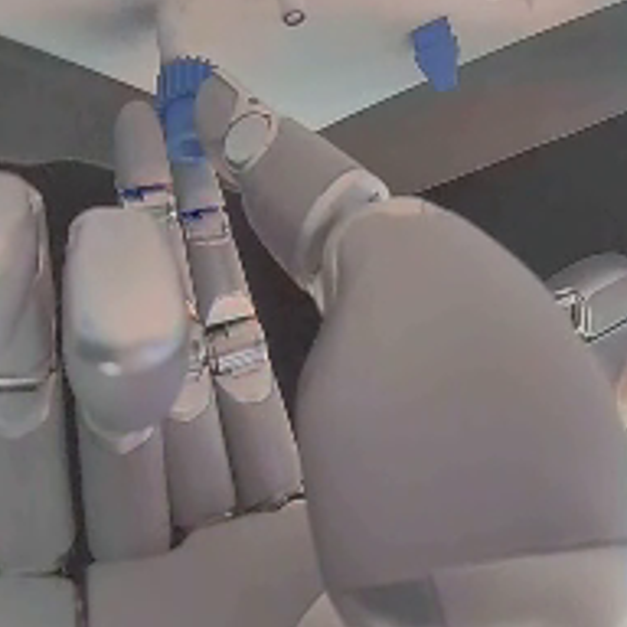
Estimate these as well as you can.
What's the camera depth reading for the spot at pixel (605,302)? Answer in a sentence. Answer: That's 17.8 cm.
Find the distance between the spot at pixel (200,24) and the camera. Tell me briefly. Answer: About 14.3 cm from the camera.
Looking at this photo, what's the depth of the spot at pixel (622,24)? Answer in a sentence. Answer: It's 22.5 cm away.
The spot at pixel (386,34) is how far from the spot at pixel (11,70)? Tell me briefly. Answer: ~16.2 cm
